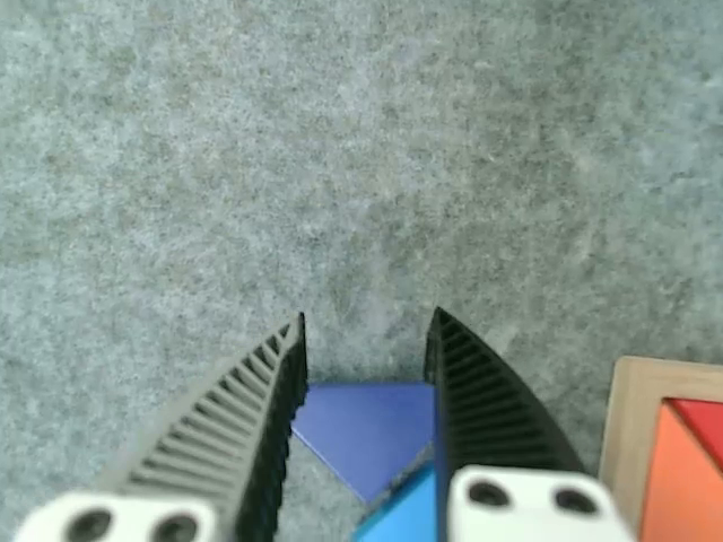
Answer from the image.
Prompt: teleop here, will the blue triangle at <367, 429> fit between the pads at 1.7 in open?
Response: yes

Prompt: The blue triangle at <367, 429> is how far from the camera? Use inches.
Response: The blue triangle at <367, 429> sits about 5.7 in away.

